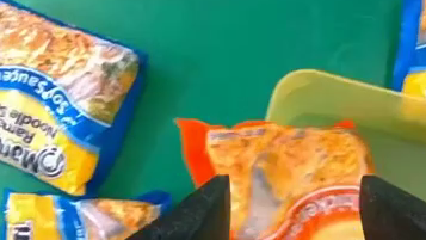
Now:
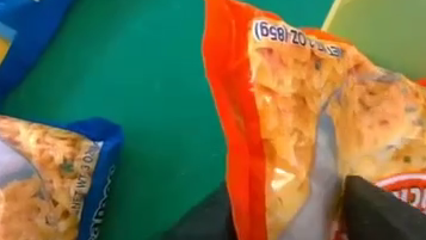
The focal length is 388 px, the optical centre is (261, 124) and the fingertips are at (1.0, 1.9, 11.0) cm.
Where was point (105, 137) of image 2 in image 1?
[162, 201]
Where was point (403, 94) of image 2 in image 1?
[312, 142]
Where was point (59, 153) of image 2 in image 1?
[136, 215]
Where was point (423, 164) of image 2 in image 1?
[333, 180]
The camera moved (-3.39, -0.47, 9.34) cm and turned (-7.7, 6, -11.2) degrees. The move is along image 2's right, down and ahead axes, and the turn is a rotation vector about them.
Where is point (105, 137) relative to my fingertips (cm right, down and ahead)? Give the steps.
Same point in image 1: (162, 201)
Lens distortion: small
Corrected for the turn = (162, 201) rotated by (7.7, -6, 11.2) degrees = (111, 125)
Parallax in y = 125 − 137 = -12 px
Pixels from centre = 125 − 124 = 1 px
Depth = (focal length × move down − pixels from centre × move ahead) / parallax = (388 × (-0.47) − 1 × 9.34) / (-12) = (-182.36 − 9.34) / (-12) = -191.7 / (-12) = 16.0 cm
Right of the camera = (x − centre x) × depth / focal length = (105 − 261) × 16.0 / 388 = -6.4 cm
Down from the camera = (y − centre y) × depth / focal length = (137 − 124) × 16.0 / 388 = 0.5 cm
From the fingertips = (right, down, depth) − fingertips = (-6.4, 0.5, 16.0) − (1.0, 1.9, 11.0) = (-7.4, -1.4, 5.0) cm
Would closing now pinch that exact spot? no
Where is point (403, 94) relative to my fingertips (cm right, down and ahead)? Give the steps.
Same point in image 1: (312, 142)
Lens distortion: small
Corrected for the turn = (312, 142) rotated by (7.7, -6, 11.2) degrees = (272, 96)
Parallax in x = 272 − 403 = -131 px
Pixels from centre = 272 − 261 = 11 px
Depth = (focal length × move right − pixels from centre × move ahead) / parallax = (388 × (-3.39) − 11 × 9.34) / (-131) = (-1315.32 − 102.74) / (-131) = -1418.06 / (-131) = 10.8 cm
Right of the camera = (x − centre x) × depth / focal length = (403 − 261) × 10.8 / 388 = 4.0 cm
Down from the camera = (y − centre y) × depth / focal length = (94 − 124) × 10.8 / 388 = -0.8 cm
From the fingertips = (right, down, depth) − fingertips = (4.0, -0.8, 10.8) − (1.0, 1.9, 11.0) = (3.0, -2.7, -0.2) cm
Would closing now pinch that exact spot? no
